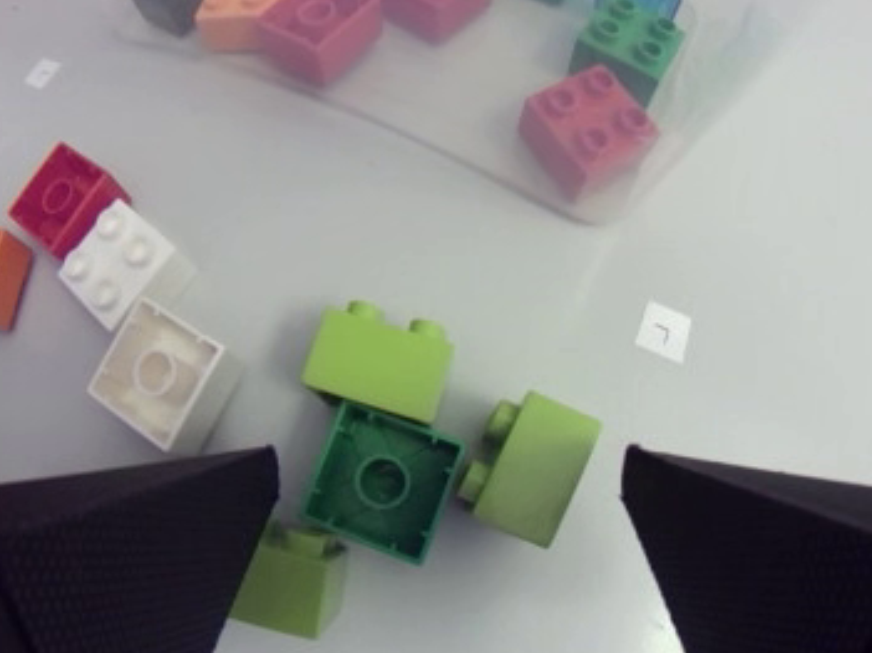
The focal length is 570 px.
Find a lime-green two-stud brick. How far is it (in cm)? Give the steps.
Pixel: (381, 358)
Edge pixels: (314, 338), (445, 379)
Size in pixels = sqrt((445 - 314)^2 + (379 - 338)^2) = 137 px
True size ≈ 3.1 cm
Depth = focal length * true size / size in pixels = 570 * 3.1 / 137 = 12.9 cm
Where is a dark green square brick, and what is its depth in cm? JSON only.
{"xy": [376, 482], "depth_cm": 13.2}
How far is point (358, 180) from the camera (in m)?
0.176
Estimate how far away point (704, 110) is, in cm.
10.3
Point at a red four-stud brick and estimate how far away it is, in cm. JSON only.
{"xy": [585, 127], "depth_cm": 12.7}
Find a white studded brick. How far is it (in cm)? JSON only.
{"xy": [132, 259], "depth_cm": 14.3}
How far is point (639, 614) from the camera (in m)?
0.138
